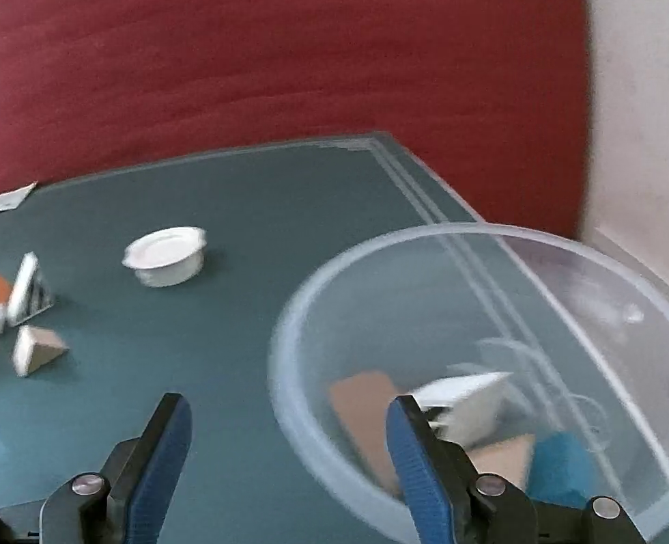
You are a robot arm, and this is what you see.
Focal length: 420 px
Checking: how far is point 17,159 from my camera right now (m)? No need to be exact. Its depth is about 0.62 metres.
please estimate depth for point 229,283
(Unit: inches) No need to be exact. Looks like 12 inches.
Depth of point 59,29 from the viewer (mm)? Maybe 535 millimetres.
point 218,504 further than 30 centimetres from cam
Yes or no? No
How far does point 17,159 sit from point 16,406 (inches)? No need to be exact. Estimated: 26 inches.
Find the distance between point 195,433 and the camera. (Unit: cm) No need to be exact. I'd say 19 centimetres.
